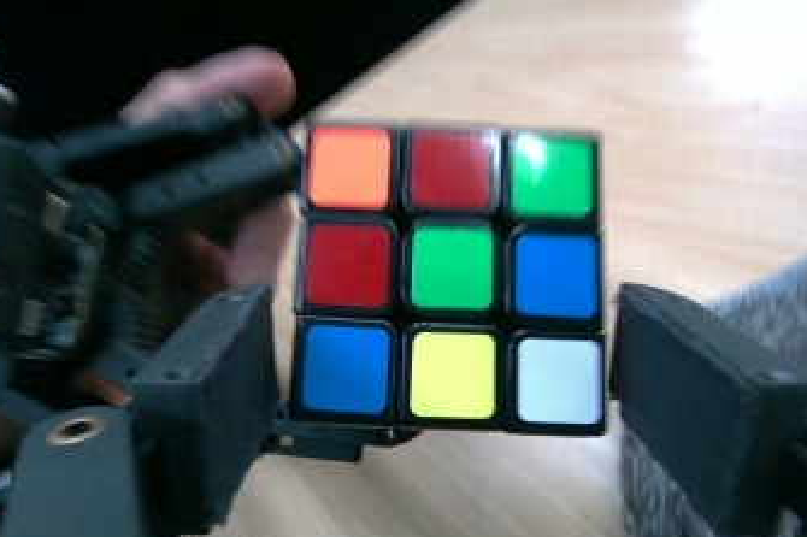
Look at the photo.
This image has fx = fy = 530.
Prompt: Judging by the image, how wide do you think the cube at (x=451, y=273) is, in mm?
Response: about 63 millimetres

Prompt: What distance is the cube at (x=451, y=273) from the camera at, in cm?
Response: about 11.3 centimetres

